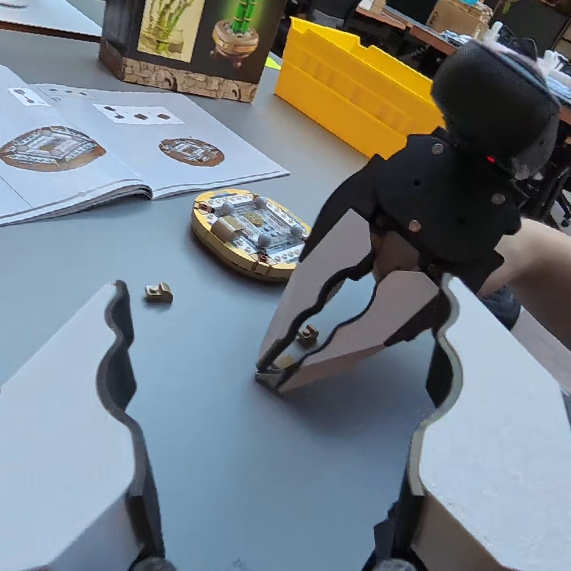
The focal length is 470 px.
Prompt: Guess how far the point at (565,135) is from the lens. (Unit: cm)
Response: 167.8

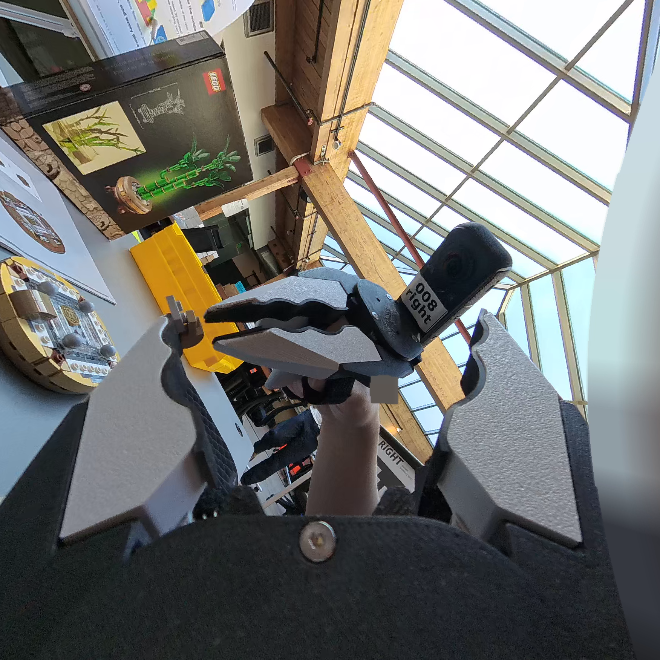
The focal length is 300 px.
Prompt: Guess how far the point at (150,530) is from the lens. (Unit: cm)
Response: 6.0

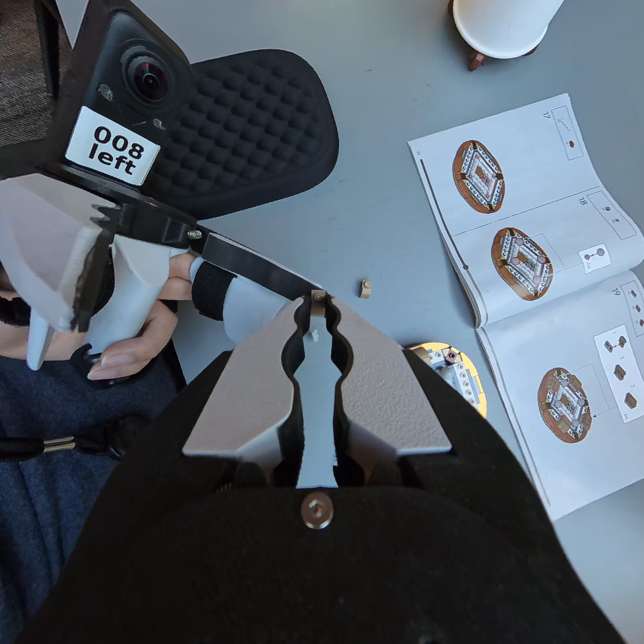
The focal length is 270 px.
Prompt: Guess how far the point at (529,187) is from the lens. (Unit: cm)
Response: 27.0

